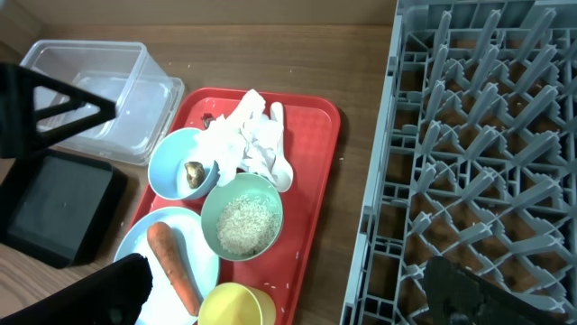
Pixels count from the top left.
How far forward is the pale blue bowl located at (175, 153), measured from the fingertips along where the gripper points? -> 371 mm
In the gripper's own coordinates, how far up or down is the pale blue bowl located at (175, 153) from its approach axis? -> down 116 mm
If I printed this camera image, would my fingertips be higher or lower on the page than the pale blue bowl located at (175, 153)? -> lower
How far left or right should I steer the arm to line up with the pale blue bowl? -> left 184 mm
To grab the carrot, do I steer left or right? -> left
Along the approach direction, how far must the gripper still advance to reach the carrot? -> 267 mm
